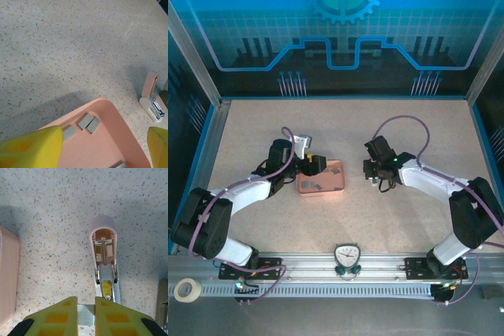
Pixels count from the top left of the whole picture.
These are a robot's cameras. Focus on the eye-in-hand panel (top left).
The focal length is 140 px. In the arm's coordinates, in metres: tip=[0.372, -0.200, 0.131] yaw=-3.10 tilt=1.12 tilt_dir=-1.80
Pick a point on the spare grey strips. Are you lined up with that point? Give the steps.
Spare grey strips: pixel (85, 123)
Spot straight below the gripper: (62, 151)
Offset right in the image: about 0.027 m
Offset up in the image: about 0.040 m
Image right, in the arm's axes = (cos(yaw), sin(yaw)) = (cos(-3.10), sin(-3.10)) = (-0.999, -0.042)
Image up, in the arm's axes = (-sin(yaw), cos(yaw)) = (0.042, -0.999)
Move = offset right * image right + offset up * image up = 0.027 * (-0.999, -0.042) + 0.040 * (0.042, -0.999) = (-0.025, -0.041) m
Target = tip + move = (0.372, -0.200) + (-0.025, -0.041) = (0.347, -0.241) m
Length of the move = sqrt((-0.025)^2 + (-0.041)^2) = 0.048 m
Lined up (within 0.02 m)? 0.048 >= 0.02, so no
